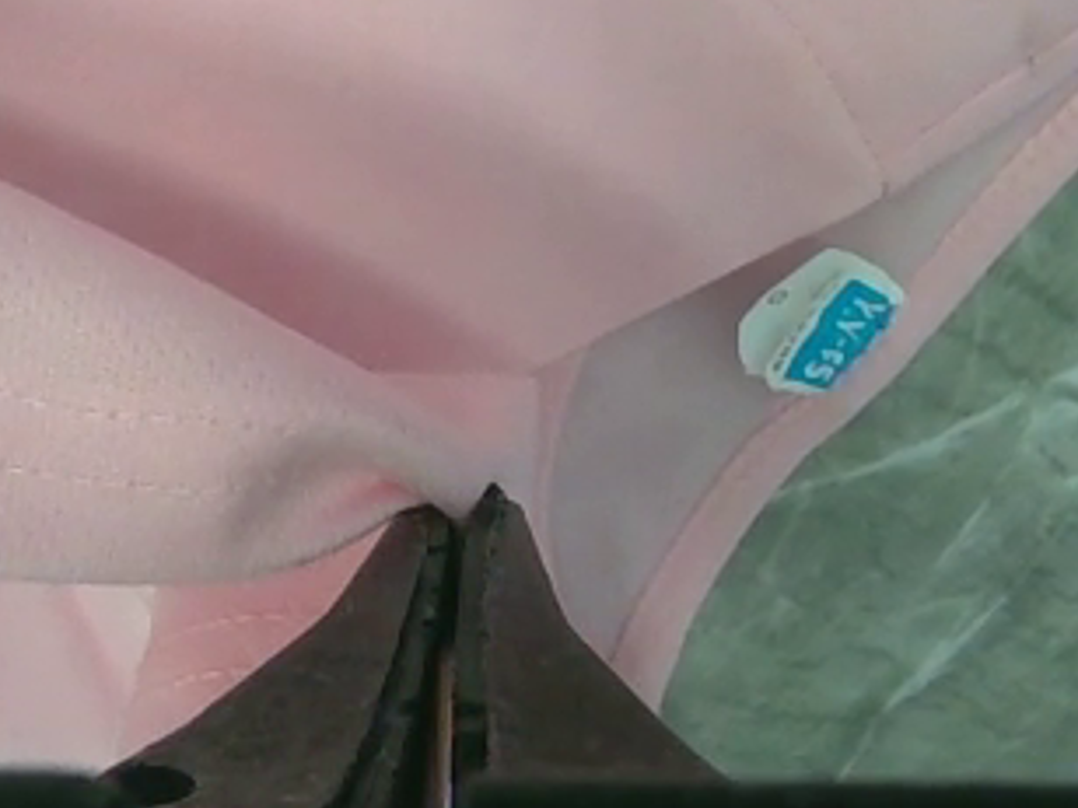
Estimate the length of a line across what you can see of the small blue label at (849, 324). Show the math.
True span: about 2.0 cm
Edges: (795, 384), (880, 291)
Apparent span = sqrt((880 - 795)^2 + (384 - 291)^2) = 126 px
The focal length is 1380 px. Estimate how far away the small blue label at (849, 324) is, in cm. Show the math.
Depth = focal length * true span / apparent span = 1380 * 2.0 / 126 = 21.9 cm
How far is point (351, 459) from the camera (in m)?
0.146
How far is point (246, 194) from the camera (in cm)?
19.0
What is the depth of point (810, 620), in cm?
26.1
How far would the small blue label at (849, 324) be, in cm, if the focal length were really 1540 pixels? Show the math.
Depth = focal length * true span / apparent span = 1540 * 2.0 / 126 = 24.4 cm
